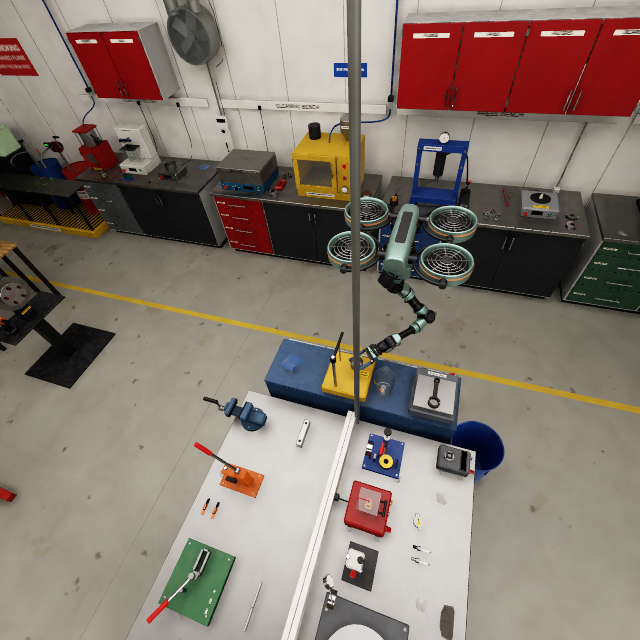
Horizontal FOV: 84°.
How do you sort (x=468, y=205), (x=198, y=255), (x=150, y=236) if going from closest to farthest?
(x=468, y=205) < (x=198, y=255) < (x=150, y=236)

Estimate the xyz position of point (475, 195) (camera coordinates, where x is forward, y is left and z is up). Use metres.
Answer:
(3.485, -1.527, 1.223)

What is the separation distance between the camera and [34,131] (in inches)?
197.00

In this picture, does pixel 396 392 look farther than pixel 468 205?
No

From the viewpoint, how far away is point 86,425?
10.585 feet

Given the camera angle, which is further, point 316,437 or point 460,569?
point 316,437

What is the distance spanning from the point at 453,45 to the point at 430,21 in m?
0.236

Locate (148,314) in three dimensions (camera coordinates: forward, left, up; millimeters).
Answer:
(4050, 1958, 63)

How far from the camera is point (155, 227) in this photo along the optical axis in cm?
470.1

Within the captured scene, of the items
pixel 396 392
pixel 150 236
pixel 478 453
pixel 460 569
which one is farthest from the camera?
pixel 150 236

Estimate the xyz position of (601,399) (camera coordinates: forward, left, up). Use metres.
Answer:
(2.980, -2.365, -0.668)

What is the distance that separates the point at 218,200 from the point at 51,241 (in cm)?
298.7

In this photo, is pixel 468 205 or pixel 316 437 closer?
pixel 316 437

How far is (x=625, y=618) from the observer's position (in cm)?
212.0

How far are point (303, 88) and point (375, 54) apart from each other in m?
0.752

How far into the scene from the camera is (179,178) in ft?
13.657

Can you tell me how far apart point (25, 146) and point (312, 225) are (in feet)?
13.993

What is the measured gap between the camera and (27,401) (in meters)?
3.442

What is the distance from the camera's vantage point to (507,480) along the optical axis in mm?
2649

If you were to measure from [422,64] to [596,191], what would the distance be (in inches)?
80.72

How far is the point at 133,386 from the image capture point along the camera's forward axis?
135.84 inches

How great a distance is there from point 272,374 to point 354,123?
5.368 feet

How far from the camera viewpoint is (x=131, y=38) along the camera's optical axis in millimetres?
3302
